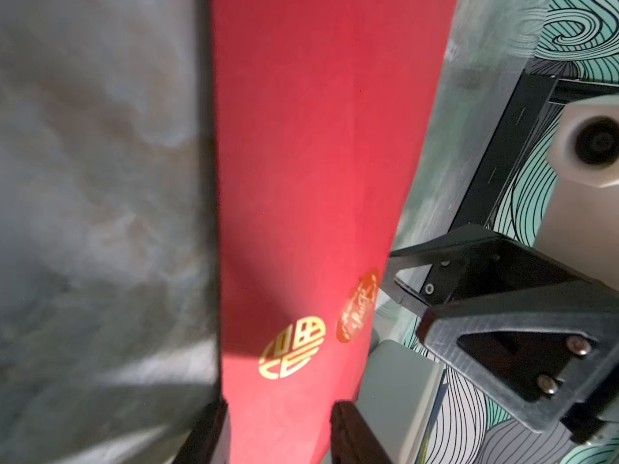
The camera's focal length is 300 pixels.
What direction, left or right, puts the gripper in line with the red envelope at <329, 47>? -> right
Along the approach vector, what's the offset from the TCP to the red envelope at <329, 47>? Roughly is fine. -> roughly 1 cm
